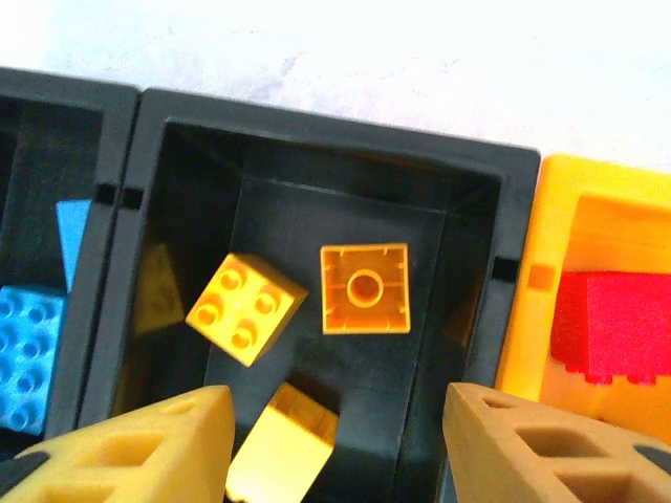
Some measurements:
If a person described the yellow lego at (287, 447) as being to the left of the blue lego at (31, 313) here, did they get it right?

no

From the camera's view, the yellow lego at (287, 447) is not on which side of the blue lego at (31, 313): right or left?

left

